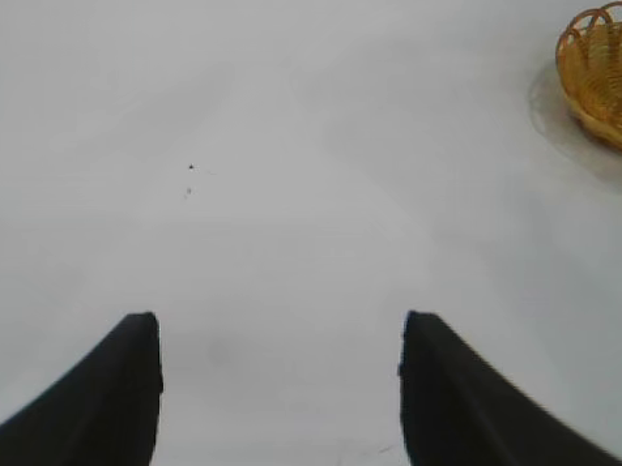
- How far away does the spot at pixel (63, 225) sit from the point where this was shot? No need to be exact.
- Approximately 0.41 meters.
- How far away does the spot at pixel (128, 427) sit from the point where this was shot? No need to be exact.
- Approximately 0.10 meters.
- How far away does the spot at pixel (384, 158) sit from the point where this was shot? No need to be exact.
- Approximately 0.44 meters.
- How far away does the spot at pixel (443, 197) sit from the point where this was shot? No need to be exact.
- Approximately 0.41 meters.
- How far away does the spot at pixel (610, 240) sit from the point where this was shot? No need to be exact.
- Approximately 0.39 meters.
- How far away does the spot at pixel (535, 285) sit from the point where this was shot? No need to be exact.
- Approximately 0.38 meters.
